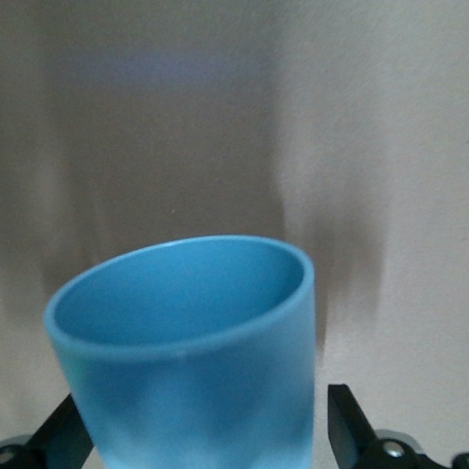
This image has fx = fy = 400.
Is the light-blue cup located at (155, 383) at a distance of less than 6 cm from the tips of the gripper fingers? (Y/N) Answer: N.
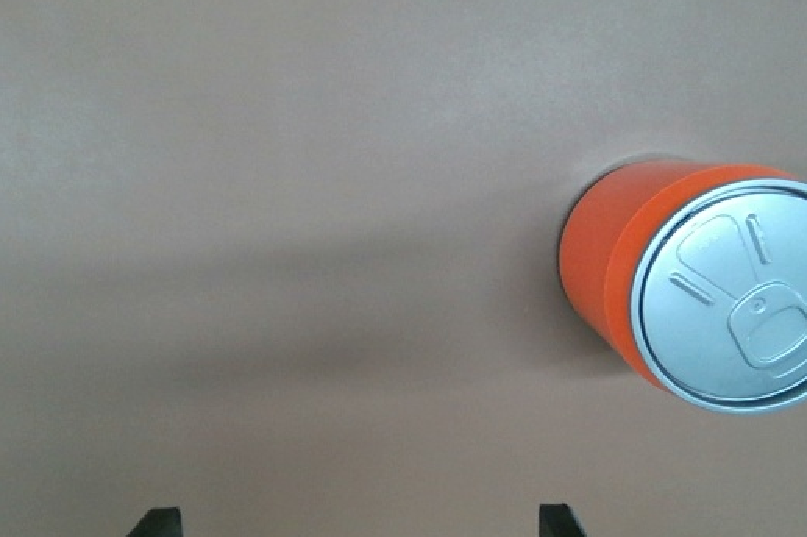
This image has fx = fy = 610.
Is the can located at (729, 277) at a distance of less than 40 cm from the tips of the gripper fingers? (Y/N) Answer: Y.
